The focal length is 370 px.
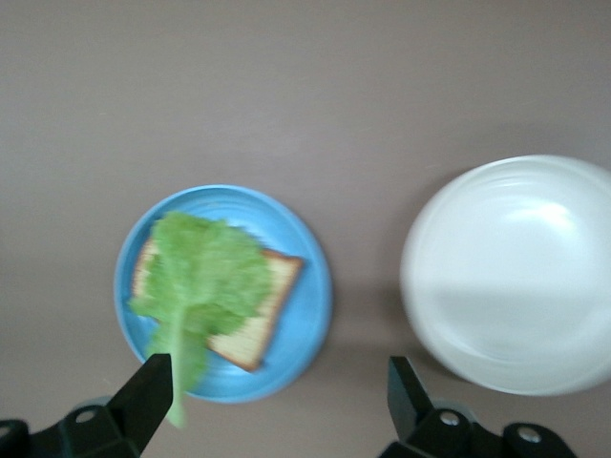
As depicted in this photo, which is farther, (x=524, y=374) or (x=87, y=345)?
(x=87, y=345)

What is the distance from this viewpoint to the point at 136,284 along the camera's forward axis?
332mm

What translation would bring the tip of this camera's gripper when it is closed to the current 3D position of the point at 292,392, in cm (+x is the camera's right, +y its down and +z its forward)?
(-0.4, 9.3, 18.2)

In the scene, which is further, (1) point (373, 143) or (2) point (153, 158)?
(2) point (153, 158)

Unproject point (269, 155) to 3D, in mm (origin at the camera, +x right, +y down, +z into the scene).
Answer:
(-36, -71, 345)

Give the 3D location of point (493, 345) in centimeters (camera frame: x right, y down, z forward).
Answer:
(15.8, 9.8, 31.2)

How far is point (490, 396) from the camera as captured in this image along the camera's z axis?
0.324 metres

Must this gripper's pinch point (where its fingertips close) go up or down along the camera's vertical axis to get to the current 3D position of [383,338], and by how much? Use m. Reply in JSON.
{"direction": "down", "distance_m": 0.038}

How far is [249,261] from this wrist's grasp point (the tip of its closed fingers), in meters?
0.157

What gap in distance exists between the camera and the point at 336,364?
1.114ft

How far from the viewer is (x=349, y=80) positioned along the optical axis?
0.334 meters

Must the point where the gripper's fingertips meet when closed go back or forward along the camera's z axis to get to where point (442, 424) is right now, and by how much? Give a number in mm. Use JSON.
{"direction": "back", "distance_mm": 63}

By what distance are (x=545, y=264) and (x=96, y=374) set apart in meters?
0.435

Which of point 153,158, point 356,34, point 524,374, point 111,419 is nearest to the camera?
point 111,419

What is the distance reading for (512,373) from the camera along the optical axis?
30.7 cm

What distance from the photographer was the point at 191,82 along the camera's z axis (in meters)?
0.354

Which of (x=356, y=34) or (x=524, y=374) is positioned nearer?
(x=524, y=374)

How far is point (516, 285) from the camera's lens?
31.2 cm

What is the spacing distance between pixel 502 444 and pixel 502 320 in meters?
0.245

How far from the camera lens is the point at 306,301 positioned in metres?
0.332

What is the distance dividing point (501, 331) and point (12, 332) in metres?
0.479

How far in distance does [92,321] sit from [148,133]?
0.646 ft

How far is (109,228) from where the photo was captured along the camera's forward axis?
0.365 metres

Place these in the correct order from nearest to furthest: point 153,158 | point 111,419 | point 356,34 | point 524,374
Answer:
point 111,419 → point 524,374 → point 356,34 → point 153,158

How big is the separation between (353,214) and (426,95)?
123mm

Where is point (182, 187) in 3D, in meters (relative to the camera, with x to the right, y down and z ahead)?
(-0.120, -0.042, 0.355)

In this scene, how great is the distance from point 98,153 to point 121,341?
0.189m
